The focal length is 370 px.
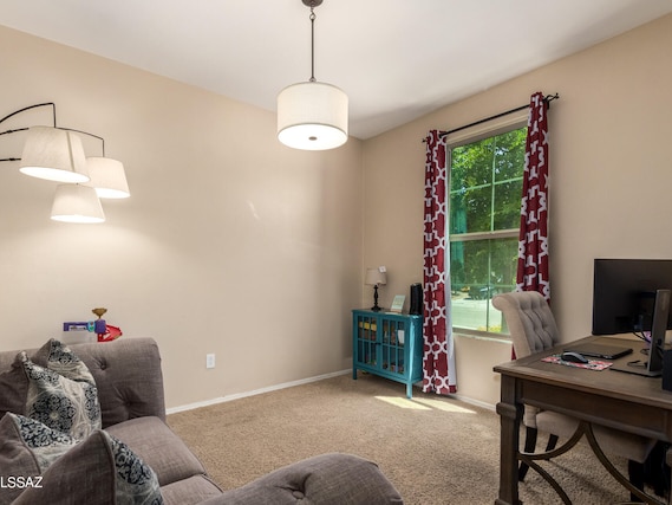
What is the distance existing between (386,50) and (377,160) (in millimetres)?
1638

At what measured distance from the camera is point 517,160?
312 cm

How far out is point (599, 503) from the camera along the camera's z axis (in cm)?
187

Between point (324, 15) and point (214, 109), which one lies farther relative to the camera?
point (214, 109)

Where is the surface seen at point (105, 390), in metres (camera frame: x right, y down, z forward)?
(-1.04, 0.62, 1.64)

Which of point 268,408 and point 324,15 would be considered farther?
point 268,408

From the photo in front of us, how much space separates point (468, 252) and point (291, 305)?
177 centimetres

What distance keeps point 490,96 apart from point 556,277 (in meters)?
1.60

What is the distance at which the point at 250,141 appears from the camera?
11.5 feet

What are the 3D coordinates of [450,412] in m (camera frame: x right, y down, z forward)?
(0.93, 1.30, 3.09)

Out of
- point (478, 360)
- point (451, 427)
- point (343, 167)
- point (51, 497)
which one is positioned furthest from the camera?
point (343, 167)

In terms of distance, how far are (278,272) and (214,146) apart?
4.31 feet

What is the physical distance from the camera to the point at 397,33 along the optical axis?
2.47 m

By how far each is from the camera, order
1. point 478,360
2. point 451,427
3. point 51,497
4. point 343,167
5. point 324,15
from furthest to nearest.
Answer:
point 343,167 > point 478,360 > point 451,427 > point 324,15 > point 51,497

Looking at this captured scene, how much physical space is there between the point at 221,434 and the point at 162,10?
2.77 meters

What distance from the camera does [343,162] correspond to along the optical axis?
13.8 ft

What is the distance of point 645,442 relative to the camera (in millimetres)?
1641

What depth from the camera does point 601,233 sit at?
2608 millimetres

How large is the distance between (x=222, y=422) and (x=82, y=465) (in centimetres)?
253

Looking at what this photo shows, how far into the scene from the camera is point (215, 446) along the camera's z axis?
2.42m

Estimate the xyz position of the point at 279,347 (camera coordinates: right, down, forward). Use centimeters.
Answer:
(-57, 93, 366)

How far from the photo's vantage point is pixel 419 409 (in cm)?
315

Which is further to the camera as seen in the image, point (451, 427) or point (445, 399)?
point (445, 399)
